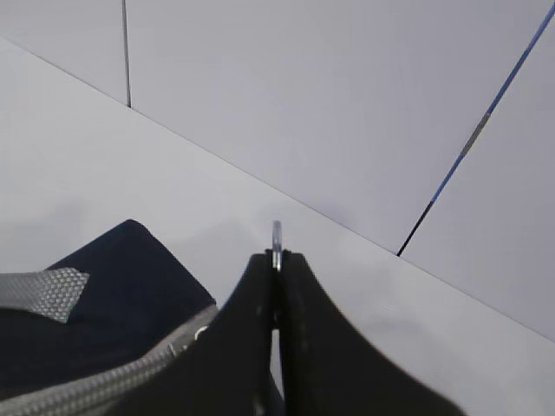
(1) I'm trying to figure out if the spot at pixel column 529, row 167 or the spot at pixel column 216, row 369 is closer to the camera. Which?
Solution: the spot at pixel column 216, row 369
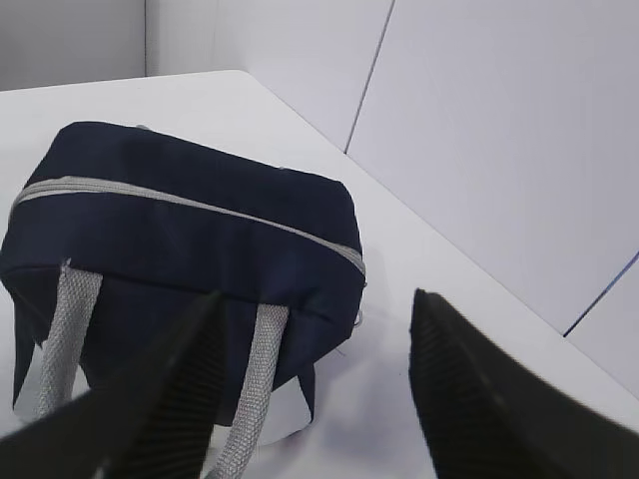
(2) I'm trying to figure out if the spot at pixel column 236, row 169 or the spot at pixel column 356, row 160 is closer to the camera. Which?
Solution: the spot at pixel column 236, row 169
